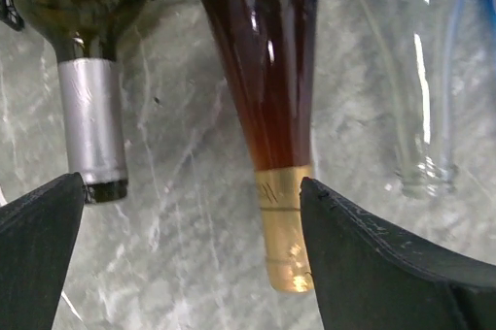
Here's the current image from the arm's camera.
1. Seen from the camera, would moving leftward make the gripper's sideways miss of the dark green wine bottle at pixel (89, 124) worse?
no
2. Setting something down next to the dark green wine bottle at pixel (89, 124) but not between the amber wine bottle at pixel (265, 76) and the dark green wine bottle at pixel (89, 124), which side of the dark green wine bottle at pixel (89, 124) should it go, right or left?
left
